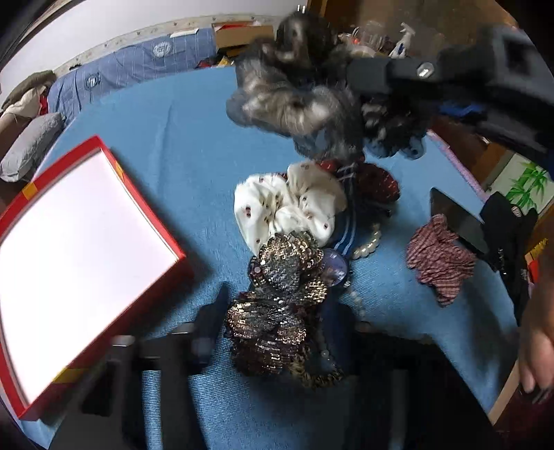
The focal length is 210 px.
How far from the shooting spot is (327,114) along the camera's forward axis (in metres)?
0.081

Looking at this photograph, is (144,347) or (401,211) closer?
(144,347)

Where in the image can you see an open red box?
[145, 200]

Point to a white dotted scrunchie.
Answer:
(287, 204)

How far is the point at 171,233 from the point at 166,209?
2.8cm

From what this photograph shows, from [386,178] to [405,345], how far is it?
0.166 metres

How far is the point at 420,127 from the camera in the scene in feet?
0.224

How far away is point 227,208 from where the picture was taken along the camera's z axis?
0.188m

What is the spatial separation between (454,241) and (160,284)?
0.262 meters

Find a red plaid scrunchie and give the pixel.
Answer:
(439, 256)

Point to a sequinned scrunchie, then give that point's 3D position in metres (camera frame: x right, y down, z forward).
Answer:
(284, 294), at (0.005, 0.034, 0.112)

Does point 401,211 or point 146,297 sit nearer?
point 146,297

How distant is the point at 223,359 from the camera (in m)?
0.119

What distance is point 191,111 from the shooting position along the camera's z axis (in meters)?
0.288

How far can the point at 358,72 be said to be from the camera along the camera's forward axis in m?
0.065

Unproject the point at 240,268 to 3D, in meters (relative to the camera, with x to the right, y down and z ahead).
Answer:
(-0.026, 0.028, 0.158)

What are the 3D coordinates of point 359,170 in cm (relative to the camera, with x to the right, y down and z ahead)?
(7.5, -5.4, 17.2)

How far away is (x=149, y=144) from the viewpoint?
23.1 cm

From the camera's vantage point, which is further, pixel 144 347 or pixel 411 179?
pixel 411 179

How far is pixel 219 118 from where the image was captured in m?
0.278

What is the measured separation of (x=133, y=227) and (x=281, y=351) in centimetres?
16.0
